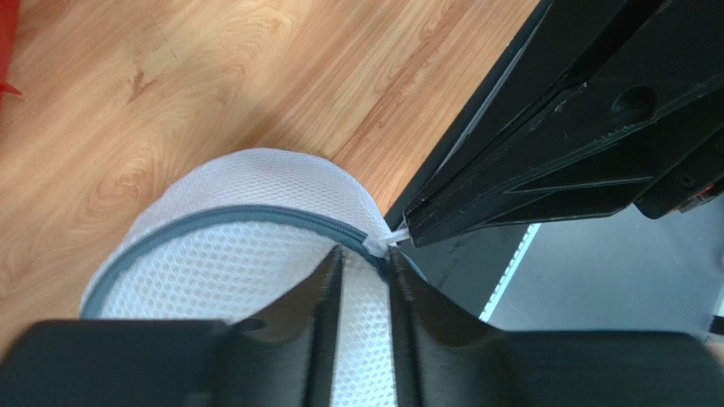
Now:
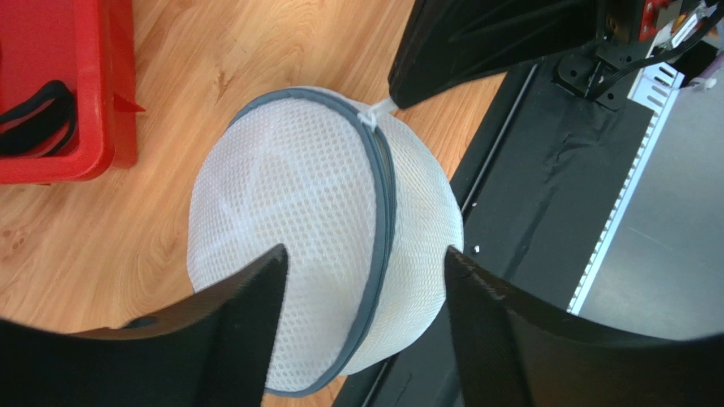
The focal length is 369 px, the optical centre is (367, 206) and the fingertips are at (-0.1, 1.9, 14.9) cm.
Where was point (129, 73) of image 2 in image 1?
[6, 42]
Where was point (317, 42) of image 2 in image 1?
[261, 68]
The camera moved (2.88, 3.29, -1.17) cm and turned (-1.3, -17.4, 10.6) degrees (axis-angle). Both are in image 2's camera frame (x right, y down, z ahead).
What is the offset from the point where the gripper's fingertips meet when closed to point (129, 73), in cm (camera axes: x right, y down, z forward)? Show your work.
Match in image 1: (6, 42)
Lens distortion: small
Without the rotation = (6, 42) rotated by (1.3, 17.4, -10.6) degrees = (159, 114)
Parallax in y = 114 - 73 = 41 px
Pixels from centre = 114 - 206 = -92 px
Depth = (focal length * move down - pixels from centre * move ahead) / parallax = (369 * 3.29 - (-92) * (-1.17)) / 41 = (1214.01 - 107.64) / 41 = 1106.37 / 41 = 27.0 cm
Right of the camera ~ -17.6 cm
Down from the camera ~ -9.9 cm
From the fingertips = (right, down, depth) - fingertips = (-17.6, -9.9, 27.0) - (-0.1, 1.9, 14.9) = (-17.5, -11.8, 12.1) cm
Between the fingers? no
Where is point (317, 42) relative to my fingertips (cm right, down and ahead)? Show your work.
Match in image 1: (261, 68)
Lens distortion: small
Without the rotation = (261, 68) rotated by (1.3, 17.4, -10.6) degrees = (352, 76)
Parallax in x = 352 - 317 = 35 px
Pixels from centre = 352 - 367 = -15 px
Depth = (focal length * move right - pixels from centre * move ahead) / parallax = (369 * 2.88 - (-15) * (-1.17)) / 35 = (1062.72 - 17.55) / 35 = 1045.17 / 35 = 29.9 cm
Right of the camera ~ -4.1 cm
Down from the camera ~ -13.5 cm
From the fingertips = (right, down, depth) - fingertips = (-4.1, -13.5, 29.9) - (-0.1, 1.9, 14.9) = (-4.0, -15.4, 15.0) cm
Between the fingers? no
